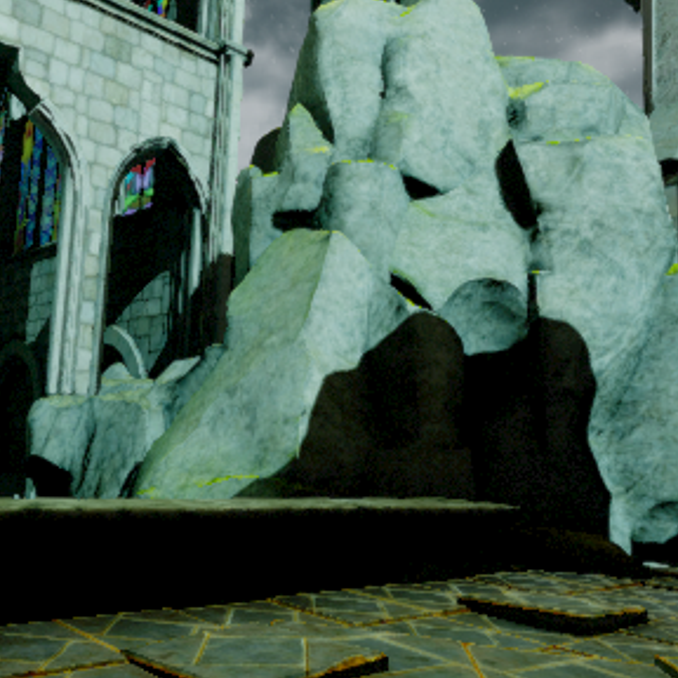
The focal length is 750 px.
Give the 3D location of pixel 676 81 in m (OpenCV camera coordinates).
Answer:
(5.71, -4.54, 14.65)

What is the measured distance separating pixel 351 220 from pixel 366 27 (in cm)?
308

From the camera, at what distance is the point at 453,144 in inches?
431

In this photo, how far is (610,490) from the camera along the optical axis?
10647 mm

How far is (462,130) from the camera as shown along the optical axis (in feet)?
36.4

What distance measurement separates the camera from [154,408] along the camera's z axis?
1055 centimetres

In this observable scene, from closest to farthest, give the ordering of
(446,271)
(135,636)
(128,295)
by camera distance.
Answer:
(135,636), (446,271), (128,295)

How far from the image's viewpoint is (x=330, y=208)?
399 inches

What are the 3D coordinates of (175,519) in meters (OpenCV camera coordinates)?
(-1.20, 1.29, 5.25)

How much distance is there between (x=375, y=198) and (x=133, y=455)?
16.0ft

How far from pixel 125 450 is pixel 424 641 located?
6714mm

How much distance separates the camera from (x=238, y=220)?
1157 cm

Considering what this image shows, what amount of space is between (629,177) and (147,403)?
7146 mm

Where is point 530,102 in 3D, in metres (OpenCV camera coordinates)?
(2.59, -3.39, 11.52)

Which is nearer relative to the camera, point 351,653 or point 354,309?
point 351,653

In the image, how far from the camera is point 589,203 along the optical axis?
417 inches

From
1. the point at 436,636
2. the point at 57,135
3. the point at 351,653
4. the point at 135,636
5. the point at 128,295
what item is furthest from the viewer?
the point at 128,295

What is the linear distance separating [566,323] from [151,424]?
567 cm

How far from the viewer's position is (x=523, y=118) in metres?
11.5

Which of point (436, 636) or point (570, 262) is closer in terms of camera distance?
point (436, 636)

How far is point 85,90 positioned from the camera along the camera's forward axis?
12862 millimetres

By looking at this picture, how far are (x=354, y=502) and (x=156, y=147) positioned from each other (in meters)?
9.25

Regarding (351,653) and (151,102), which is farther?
(151,102)
